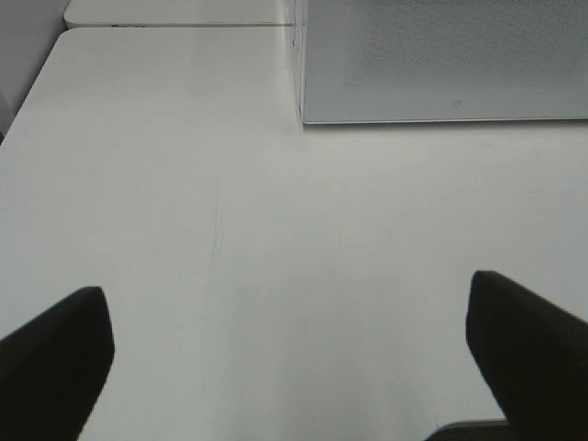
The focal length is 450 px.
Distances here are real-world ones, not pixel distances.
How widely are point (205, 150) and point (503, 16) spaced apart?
341mm

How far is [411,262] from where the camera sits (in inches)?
16.90

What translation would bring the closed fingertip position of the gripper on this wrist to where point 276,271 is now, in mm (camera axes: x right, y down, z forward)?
(-15, 34, 301)

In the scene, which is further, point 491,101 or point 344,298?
point 491,101

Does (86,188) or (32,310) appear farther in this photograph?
(86,188)

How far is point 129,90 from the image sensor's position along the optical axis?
1.963 feet

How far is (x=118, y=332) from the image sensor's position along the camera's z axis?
15.08 inches

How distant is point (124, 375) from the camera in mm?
360

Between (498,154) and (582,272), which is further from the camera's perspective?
(498,154)

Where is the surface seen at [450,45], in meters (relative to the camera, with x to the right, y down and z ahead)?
(0.163, -0.160, 0.471)

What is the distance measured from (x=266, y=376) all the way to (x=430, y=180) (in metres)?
0.272

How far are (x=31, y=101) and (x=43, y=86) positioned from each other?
0.031 m

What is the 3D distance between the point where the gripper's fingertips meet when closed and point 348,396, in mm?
263

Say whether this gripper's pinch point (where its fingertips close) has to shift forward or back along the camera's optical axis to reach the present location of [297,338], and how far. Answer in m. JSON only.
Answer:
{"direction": "forward", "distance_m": 0.259}

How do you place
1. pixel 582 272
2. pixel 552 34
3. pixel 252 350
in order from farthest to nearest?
1. pixel 552 34
2. pixel 582 272
3. pixel 252 350

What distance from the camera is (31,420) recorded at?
3.39 inches

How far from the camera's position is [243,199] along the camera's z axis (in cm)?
47.8

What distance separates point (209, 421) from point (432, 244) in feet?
0.832

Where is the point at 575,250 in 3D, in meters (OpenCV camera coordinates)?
(0.272, 0.048, 0.439)

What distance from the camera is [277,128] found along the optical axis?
552mm

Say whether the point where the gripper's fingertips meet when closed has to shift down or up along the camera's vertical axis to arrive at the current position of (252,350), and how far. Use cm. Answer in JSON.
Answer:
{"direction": "down", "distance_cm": 9.1}

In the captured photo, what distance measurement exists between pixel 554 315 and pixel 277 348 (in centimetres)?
30.5

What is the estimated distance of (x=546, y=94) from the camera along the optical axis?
1.710 feet

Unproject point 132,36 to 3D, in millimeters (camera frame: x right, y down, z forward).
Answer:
(-240, -246, 686)

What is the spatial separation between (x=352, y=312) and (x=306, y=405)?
87 millimetres

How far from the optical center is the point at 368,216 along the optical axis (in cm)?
46.5

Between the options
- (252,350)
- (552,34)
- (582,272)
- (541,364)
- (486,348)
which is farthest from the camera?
(552,34)
